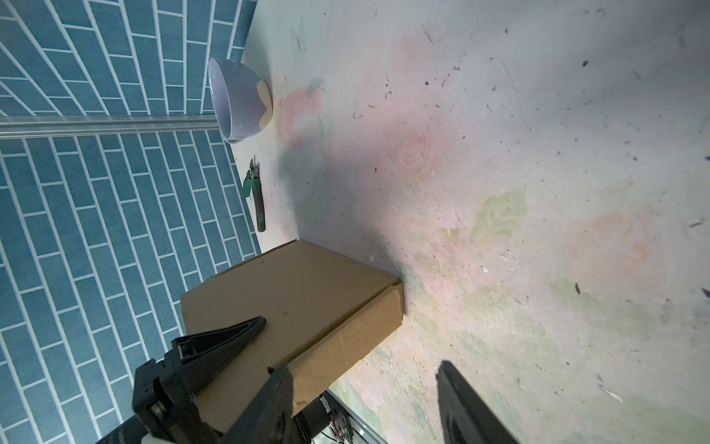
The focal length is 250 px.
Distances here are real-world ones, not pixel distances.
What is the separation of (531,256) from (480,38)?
14.2 centimetres

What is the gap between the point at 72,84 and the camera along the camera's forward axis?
512mm

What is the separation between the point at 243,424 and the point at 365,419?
48.6cm

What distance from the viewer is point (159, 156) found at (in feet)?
2.343

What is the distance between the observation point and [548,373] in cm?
18.5

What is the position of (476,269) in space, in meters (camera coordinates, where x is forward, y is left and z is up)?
(0.210, -0.097, -0.029)

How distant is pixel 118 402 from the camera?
62.0 cm

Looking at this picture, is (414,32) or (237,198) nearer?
(414,32)

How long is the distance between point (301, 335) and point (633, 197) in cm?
24.5

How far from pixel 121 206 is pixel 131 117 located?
223 millimetres

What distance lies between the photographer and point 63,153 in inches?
23.91

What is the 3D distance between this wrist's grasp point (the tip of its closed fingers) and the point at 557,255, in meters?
0.150

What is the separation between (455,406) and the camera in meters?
0.073

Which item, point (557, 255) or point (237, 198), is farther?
point (237, 198)

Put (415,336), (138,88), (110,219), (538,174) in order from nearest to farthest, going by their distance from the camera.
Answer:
1. (538,174)
2. (415,336)
3. (138,88)
4. (110,219)

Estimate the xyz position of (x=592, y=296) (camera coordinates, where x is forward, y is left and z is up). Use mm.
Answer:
(153, -142, -37)

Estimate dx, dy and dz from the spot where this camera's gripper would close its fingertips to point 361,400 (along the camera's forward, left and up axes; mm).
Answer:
(368, -1, -238)

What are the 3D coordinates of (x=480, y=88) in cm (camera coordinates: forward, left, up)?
(17.4, -8.3, 9.4)

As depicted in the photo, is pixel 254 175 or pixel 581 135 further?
pixel 254 175

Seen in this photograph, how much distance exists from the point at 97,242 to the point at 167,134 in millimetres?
324

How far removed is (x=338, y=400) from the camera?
0.552m

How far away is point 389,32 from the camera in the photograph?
221 mm

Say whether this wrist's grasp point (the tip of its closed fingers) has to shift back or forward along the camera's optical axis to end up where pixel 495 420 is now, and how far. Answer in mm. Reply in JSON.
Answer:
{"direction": "back", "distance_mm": 28}

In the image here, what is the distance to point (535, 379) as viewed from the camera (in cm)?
19.3

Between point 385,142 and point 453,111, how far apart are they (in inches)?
3.14

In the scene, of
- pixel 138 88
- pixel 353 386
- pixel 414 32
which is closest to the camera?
pixel 414 32

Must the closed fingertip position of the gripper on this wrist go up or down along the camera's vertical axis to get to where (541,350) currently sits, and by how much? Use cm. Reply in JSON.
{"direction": "down", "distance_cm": 3.0}
